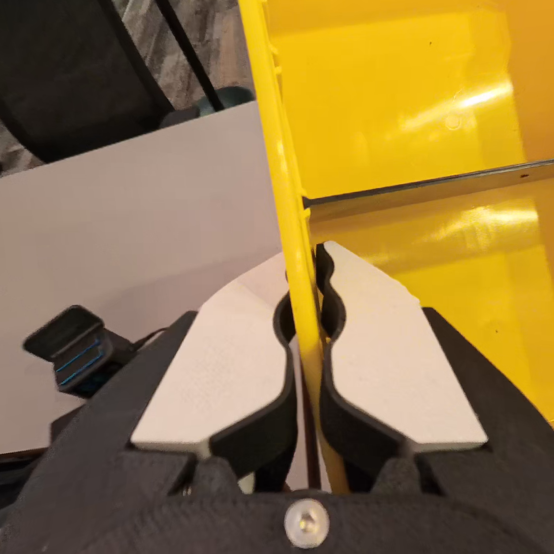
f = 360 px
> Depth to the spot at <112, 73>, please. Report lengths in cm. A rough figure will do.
Its depth is about 91 centimeters.
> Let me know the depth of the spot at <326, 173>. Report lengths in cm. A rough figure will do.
I'd say 18 centimeters.
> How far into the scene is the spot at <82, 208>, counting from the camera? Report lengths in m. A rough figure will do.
0.68 meters.
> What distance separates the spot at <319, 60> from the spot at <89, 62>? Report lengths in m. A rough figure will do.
Roughly 0.95 meters.
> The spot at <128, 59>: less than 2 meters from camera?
yes
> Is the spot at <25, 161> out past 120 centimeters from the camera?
yes
